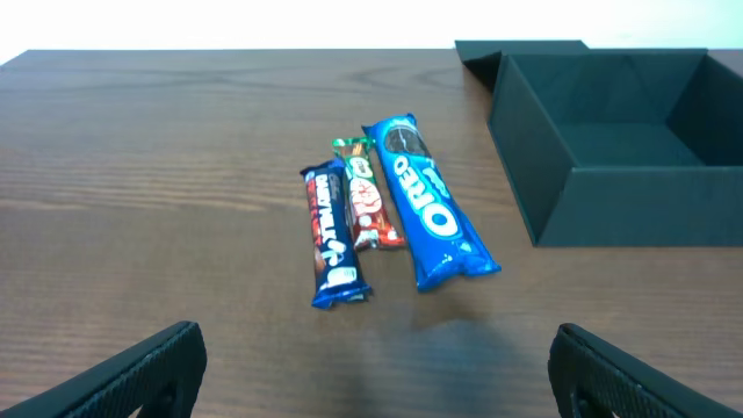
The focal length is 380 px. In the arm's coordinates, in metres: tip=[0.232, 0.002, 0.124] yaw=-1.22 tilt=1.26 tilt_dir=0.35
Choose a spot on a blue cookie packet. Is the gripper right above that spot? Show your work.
Blue cookie packet: pixel (449, 253)
Going straight down, the gripper lands: below the image
Error right in the image ≈ 0.052 m
Error up in the image ≈ 0.115 m
Image right, in the arm's axes = (cos(yaw), sin(yaw)) = (cos(-1.22), sin(-1.22)) = (0.344, -0.939)
Image up, in the arm's axes = (-sin(yaw), cos(yaw)) = (0.939, 0.344)
Move = error right · image right + error up · image up = 0.052 · (0.344, -0.939) + 0.115 · (0.939, 0.344) = (0.126, -0.009) m
Target = tip + move = (0.232, 0.002) + (0.126, -0.009) = (0.358, -0.007) m
Length of the move = √(0.126² + (-0.009)²) = 0.126 m
Lined up (within 0.02 m)? 0.126 ≥ 0.02, so no
